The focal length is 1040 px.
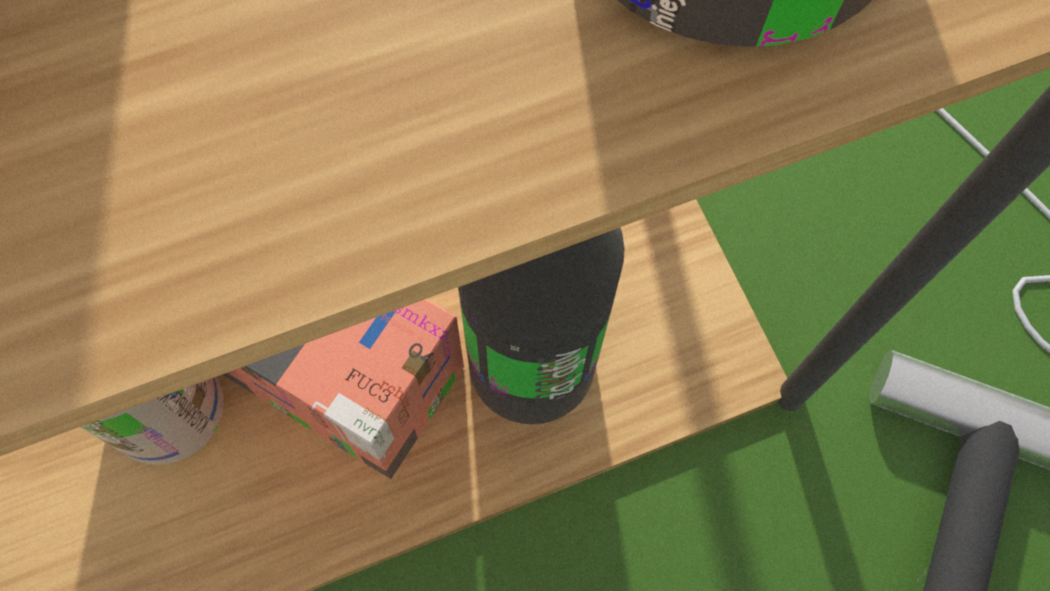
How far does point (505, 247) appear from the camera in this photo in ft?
0.64

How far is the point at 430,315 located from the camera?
1.395ft

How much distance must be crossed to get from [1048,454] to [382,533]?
0.30 metres

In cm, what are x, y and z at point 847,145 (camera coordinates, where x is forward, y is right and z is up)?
(54.8, 17.0, 7.9)

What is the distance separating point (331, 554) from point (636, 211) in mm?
312

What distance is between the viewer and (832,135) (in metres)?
0.20

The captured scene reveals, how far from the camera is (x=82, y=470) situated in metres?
0.47

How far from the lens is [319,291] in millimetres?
190

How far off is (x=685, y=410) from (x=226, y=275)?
0.33 meters

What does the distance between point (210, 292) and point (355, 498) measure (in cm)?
29.7

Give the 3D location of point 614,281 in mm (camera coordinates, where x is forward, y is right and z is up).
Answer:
(359, 31, 5)

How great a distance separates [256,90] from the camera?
0.671 feet

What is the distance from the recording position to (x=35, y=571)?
458 millimetres

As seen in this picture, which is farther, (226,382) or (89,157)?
(226,382)

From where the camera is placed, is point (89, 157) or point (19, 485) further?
point (19, 485)

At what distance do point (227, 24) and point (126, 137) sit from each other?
1.22 inches

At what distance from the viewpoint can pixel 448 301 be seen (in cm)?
50.5

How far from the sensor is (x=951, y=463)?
490 mm

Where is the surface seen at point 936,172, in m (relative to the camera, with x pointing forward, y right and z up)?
(0.544, 0.215, 0.064)

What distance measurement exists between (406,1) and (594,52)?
0.04 m
